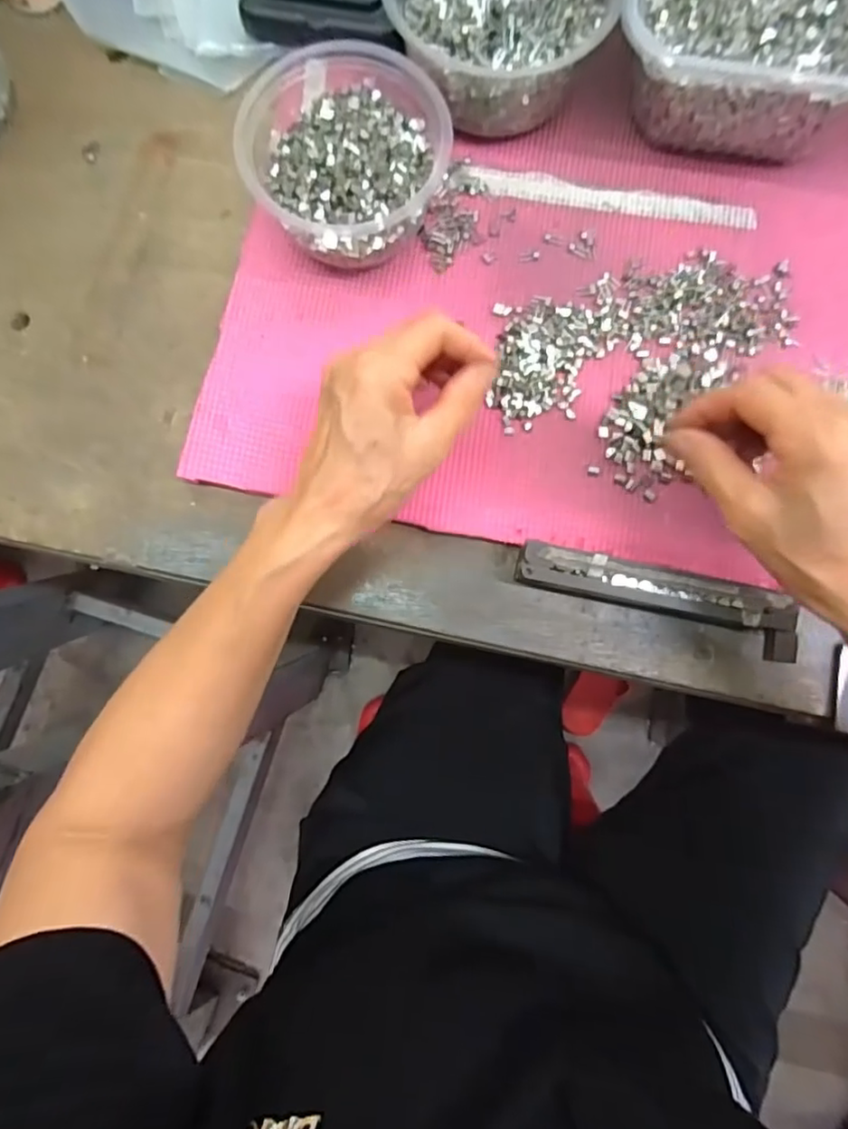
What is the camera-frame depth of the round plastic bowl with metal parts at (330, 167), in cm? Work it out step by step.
Opposite edges: (345, 39), (345, 269)
Real size across the line of sight ≈ 13.6 cm
Size in pixels = 269 - 39 = 230 px
Focal length ≈ 600 px
Depth = focal length × real size / size in pixels = 600 × 13.6 / 230 = 35.5 cm
